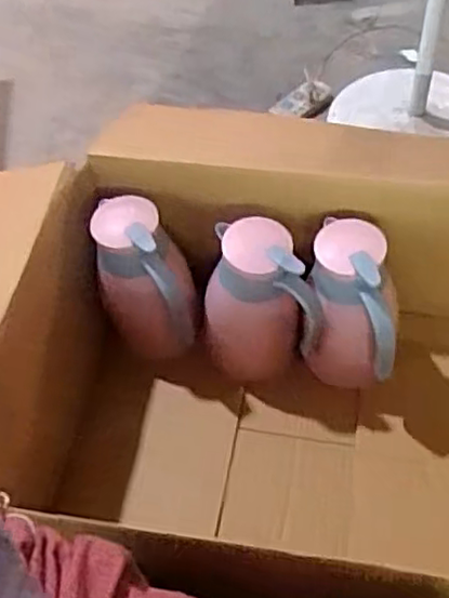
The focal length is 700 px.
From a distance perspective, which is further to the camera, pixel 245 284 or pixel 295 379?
pixel 295 379

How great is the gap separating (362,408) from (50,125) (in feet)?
3.485

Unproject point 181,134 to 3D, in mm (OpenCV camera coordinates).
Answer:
(-69, -263, 1121)

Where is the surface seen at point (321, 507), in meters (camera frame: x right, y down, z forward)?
(0.131, 0.280, 0.957)

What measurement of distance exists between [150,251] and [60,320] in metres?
0.247

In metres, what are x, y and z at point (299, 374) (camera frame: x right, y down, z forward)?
(0.104, 0.105, 0.979)

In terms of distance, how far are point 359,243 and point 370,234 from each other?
0.064 feet

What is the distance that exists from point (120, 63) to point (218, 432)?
1.111 m

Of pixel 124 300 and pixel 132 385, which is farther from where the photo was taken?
pixel 132 385

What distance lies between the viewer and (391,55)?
167.3 cm

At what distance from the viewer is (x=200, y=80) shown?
1710 mm

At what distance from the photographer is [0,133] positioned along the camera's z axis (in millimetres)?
1754

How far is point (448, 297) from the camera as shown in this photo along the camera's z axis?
3.345 feet

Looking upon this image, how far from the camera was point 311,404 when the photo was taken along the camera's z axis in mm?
975

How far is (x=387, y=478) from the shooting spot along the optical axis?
94.1 cm

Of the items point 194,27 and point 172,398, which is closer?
point 172,398

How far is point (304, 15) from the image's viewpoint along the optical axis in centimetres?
184.5

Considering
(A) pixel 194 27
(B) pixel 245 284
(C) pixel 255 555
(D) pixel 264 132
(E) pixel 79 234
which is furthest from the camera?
(A) pixel 194 27

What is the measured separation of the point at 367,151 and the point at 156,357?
0.423 metres

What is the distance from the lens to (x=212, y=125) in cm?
109.3

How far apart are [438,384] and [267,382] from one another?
0.237 meters

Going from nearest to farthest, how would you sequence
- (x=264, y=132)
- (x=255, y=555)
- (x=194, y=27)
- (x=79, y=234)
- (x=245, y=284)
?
(x=255, y=555), (x=245, y=284), (x=79, y=234), (x=264, y=132), (x=194, y=27)

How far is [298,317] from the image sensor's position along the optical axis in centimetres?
92.0
